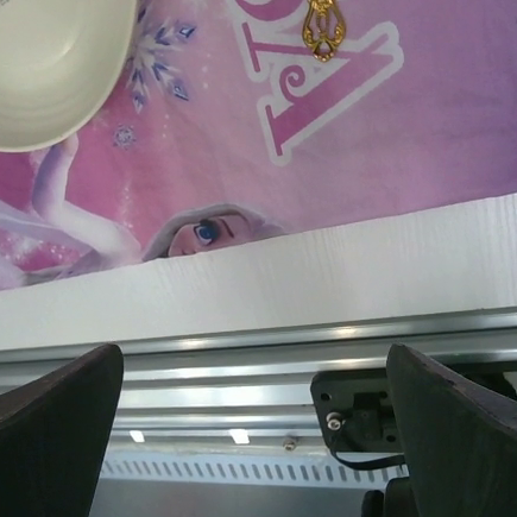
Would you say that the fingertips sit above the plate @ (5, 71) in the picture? no
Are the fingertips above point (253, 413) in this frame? yes
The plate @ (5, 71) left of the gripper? yes
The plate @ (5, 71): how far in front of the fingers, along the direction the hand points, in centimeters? 19.2
